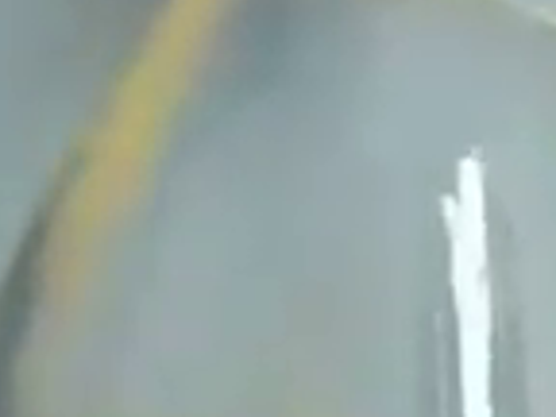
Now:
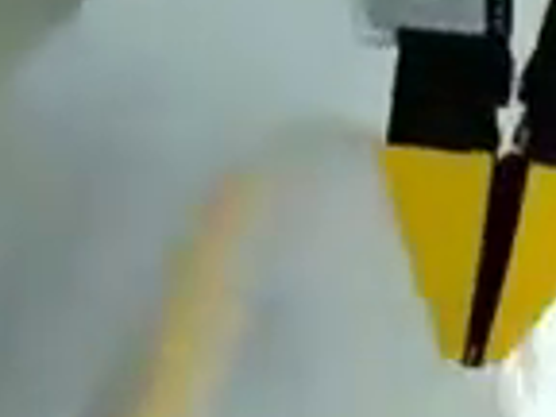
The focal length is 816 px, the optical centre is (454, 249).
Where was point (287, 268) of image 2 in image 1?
[239, 85]
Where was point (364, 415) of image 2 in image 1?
[302, 207]
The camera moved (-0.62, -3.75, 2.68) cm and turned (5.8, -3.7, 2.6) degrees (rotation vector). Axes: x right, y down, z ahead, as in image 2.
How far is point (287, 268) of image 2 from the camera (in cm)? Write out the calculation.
Same point in image 1: (239, 85)
Lens distortion: too large to triangulate
Estimated depth ≈ 30.5 cm
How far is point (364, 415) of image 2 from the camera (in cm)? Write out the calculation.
Same point in image 1: (302, 207)
Lens distortion: small
Without the rotation = (302, 207) rotated by (-5.8, 3.7, -2.6) degrees = (356, 295)
Parallax in y = 295 − 415 = -120 px
Pixels from centre = 295 − 249 = 46 px
Depth = (focal length × move down − pixels from centre × move ahead) ÷ parallax = (816 × (-3.75) − 46 × 2.68) ÷ (-120) = (-3060 − 123.28) ÷ (-120) = -3183.28 ÷ (-120) = 26.5 cm
